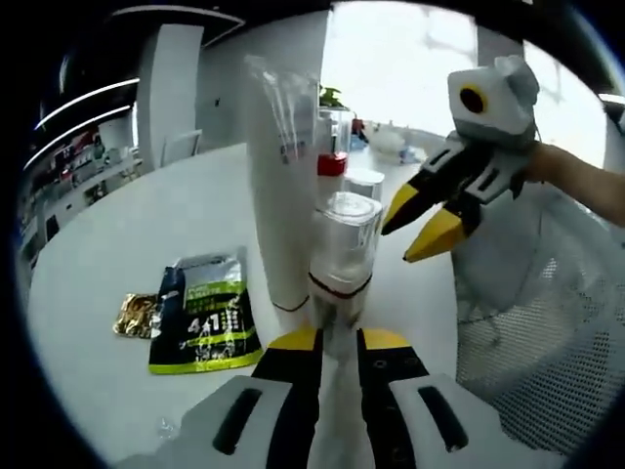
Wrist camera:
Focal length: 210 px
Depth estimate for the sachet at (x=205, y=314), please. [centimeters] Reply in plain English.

Depth: 16.0 cm.

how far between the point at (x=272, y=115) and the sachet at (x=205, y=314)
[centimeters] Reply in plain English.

Roughly 17.8 cm.

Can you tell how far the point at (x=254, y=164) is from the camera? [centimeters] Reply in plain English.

Approximately 8.4 cm.

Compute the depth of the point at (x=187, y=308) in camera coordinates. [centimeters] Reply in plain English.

16.1 cm, roughly.

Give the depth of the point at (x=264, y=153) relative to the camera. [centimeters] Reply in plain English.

8.1 cm or so.

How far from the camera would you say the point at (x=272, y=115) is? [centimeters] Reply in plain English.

I'd say 7.4 cm.

